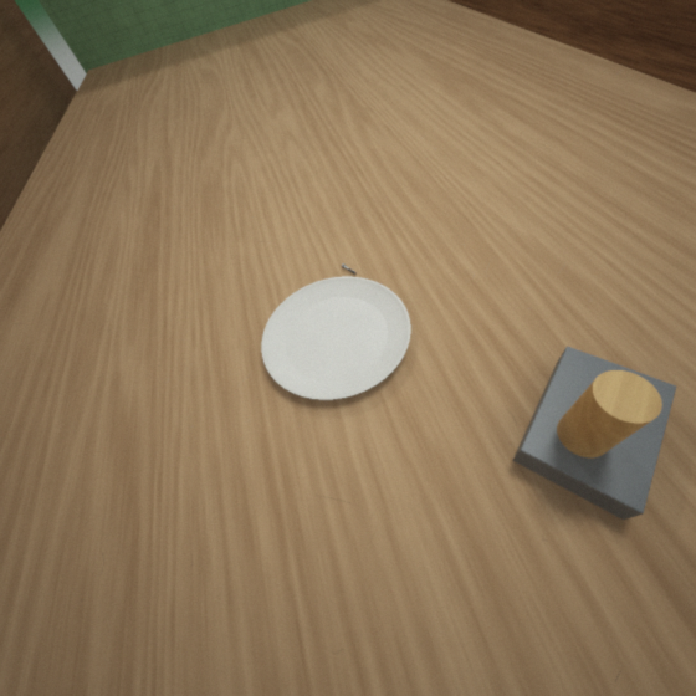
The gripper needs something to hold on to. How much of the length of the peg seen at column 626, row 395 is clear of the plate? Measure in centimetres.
5.3

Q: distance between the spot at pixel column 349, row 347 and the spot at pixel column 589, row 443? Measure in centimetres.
17.6

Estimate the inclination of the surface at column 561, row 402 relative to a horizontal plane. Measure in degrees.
0

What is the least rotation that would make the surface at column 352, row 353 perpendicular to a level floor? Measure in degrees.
90

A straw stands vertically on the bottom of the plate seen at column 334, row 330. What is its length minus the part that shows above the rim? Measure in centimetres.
0.7

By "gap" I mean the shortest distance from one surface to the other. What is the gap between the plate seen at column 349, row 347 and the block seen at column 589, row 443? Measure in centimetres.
9.8

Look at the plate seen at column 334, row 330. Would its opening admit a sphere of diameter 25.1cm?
no

